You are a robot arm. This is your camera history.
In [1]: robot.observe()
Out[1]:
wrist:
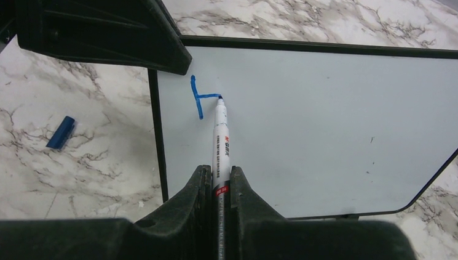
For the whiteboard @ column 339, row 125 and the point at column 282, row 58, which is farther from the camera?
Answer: the whiteboard @ column 339, row 125
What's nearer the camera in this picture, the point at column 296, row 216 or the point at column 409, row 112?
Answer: the point at column 409, row 112
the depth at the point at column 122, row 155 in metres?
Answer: approx. 0.323m
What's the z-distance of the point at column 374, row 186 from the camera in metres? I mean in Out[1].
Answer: approx. 0.290m
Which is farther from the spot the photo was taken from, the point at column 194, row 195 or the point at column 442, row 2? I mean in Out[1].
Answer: the point at column 442, row 2
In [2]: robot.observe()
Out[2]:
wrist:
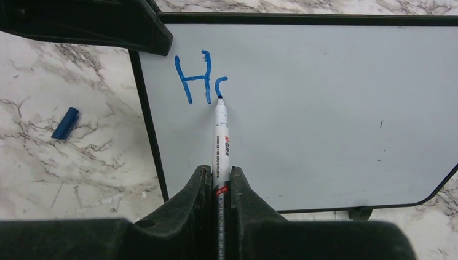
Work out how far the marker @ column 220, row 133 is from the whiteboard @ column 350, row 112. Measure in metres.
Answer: approx. 0.114m
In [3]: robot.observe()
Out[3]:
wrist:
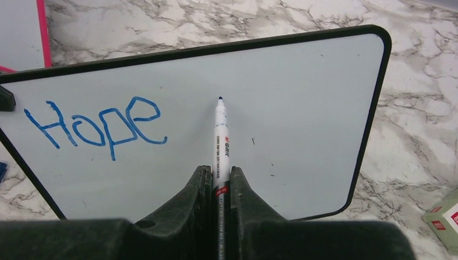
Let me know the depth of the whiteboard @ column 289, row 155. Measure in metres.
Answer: approx. 0.247m
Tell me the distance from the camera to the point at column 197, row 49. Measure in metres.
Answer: approx. 0.184m
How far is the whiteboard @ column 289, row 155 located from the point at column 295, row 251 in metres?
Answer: approx. 0.222m
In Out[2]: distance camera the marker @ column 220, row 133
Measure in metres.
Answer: approx. 0.158m
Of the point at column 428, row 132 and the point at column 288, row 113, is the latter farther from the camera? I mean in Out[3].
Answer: no
